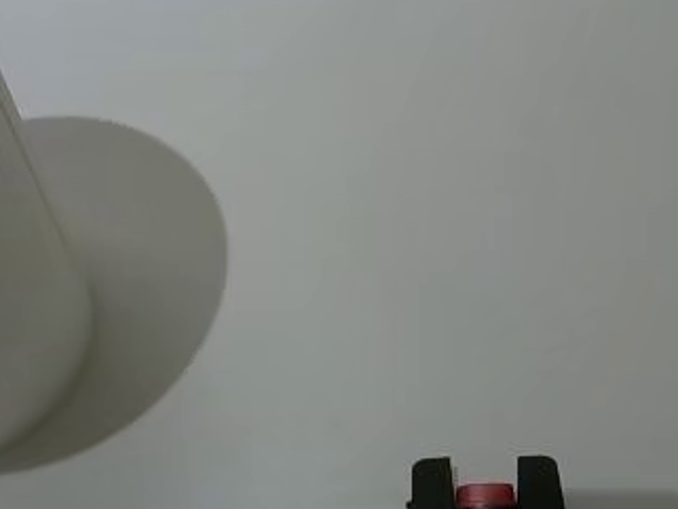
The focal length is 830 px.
How far would I have to move to get from the spot at x=45, y=155 to the spot at x=351, y=415 in a straight line? (in millimeters) Format: JSON
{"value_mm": 116}
What's the z-distance of the spot at x=476, y=81 from the camera? (in millimeters) Format: JSON
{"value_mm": 252}
Tell me the distance from the viewpoint to the spot at x=351, y=415. (in millimeters) Format: JSON
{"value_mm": 208}
What distance separates the spot at x=353, y=30 from the spot at x=476, y=81? (in millimeters) Format: JSON
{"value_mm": 42}
If I drew a straight line from the spot at x=28, y=20 to the spot at x=548, y=214, how long would it be? (in millimeters) Format: JSON
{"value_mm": 170}
Work out whether the spot at x=353, y=30 or the spot at x=34, y=256 is the more distant one. Format: JSON
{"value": "spot at x=353, y=30"}
